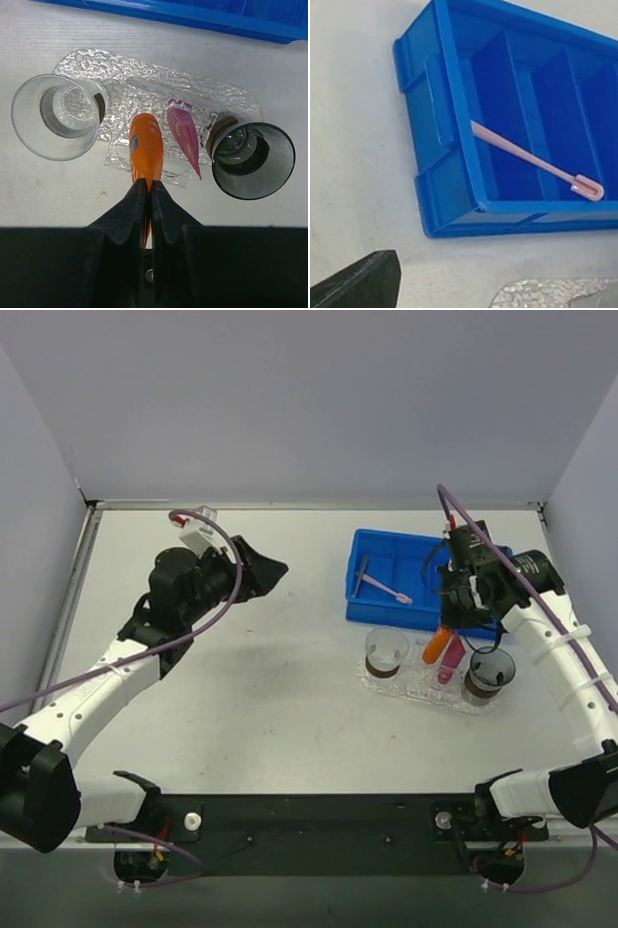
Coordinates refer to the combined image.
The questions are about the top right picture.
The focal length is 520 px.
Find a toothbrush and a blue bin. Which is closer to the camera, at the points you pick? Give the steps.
Toothbrush: pixel (534, 158), depth ≈ 45.1 cm
Blue bin: pixel (455, 189), depth ≈ 39.7 cm
Compare the depths: 39.7 < 45.1
Closer to the camera: blue bin
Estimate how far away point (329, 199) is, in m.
0.39
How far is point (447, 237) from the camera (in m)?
0.44
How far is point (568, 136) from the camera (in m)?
0.54
